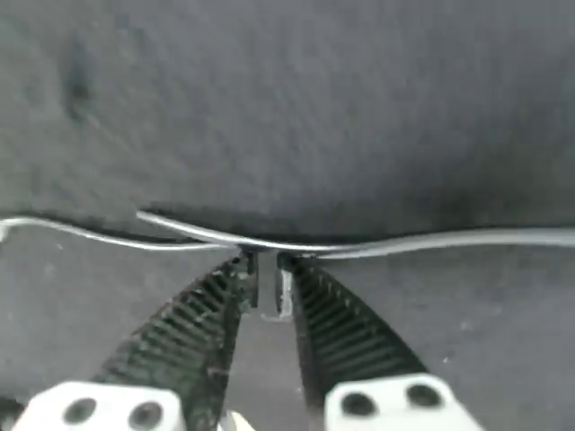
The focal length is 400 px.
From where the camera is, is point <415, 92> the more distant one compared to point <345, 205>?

No

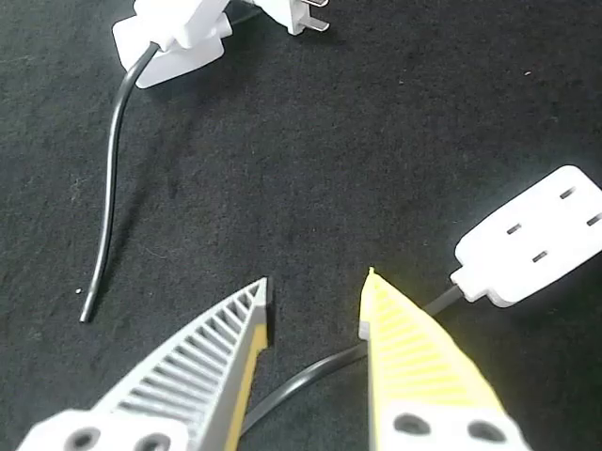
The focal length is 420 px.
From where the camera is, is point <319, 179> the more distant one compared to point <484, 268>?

Yes

